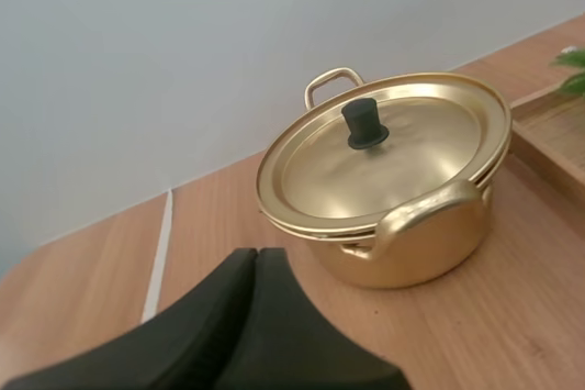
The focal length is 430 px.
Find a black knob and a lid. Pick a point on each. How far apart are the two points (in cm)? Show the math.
Black knob: pixel (361, 123), depth ≈ 26.7 cm
Lid: pixel (382, 147), depth ≈ 26.5 cm
Offset across the image ≈ 2.0 cm
Depth offset = 26.7 - 26.5 = 0.2 cm
Total distance = √(offset across the image² + depth offset²) = √(2.0² + 0.2²) = 2.0 cm
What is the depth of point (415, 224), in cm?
18.8
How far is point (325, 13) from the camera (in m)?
0.436
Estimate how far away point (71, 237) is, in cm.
50.9
